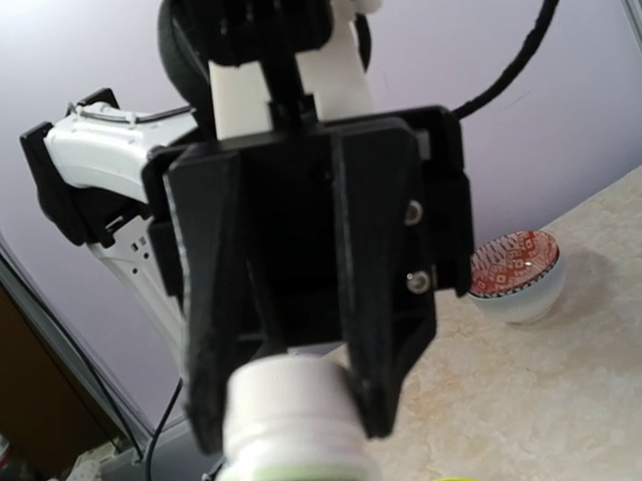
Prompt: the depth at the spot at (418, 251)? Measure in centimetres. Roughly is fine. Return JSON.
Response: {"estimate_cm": 15}

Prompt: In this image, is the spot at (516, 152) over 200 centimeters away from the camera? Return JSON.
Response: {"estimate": false}

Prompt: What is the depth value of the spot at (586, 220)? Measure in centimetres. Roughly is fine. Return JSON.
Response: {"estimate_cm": 73}

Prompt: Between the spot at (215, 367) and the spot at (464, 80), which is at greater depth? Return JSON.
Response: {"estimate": "spot at (464, 80)"}

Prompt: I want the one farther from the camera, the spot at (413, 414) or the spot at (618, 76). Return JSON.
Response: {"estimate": "spot at (618, 76)"}

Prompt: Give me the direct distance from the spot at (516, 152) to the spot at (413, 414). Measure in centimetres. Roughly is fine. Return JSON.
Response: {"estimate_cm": 44}

